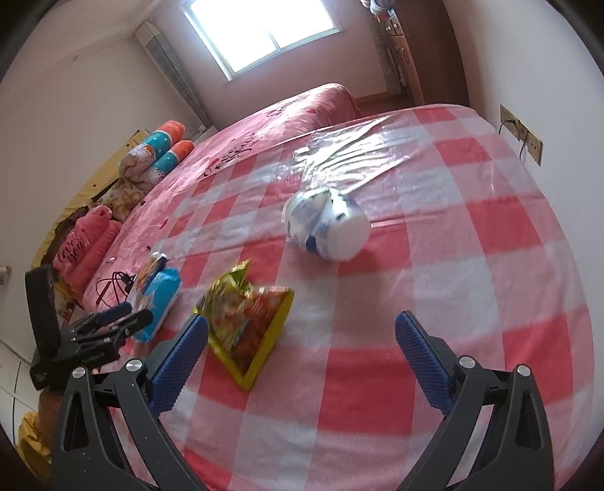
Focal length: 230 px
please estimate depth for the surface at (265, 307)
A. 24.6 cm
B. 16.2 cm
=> B
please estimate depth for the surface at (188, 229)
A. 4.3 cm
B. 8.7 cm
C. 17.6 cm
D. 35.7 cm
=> D
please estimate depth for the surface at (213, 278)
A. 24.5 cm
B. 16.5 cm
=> A
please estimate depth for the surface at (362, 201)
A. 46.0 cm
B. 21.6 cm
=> B
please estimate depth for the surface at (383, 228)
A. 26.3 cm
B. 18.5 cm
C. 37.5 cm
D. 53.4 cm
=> B
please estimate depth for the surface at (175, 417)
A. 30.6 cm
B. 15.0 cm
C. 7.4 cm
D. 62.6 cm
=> B
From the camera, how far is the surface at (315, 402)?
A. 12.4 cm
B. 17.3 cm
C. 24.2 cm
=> A
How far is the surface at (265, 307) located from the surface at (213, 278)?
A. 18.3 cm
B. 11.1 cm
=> B
